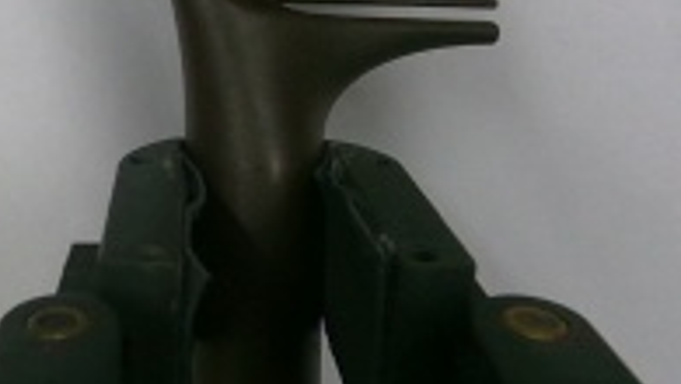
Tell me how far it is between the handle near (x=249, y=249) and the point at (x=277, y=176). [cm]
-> 0.8 cm
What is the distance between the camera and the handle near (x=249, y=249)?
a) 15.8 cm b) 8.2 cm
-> b)
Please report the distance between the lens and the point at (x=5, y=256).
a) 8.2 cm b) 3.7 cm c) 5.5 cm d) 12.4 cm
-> d)
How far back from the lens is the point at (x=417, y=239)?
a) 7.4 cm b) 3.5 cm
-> a)
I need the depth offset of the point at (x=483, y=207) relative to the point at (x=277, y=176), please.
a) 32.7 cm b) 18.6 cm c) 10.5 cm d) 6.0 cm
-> d)
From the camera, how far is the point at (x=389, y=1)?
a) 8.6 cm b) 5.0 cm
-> a)
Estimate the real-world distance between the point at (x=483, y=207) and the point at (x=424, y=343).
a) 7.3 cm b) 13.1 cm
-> a)
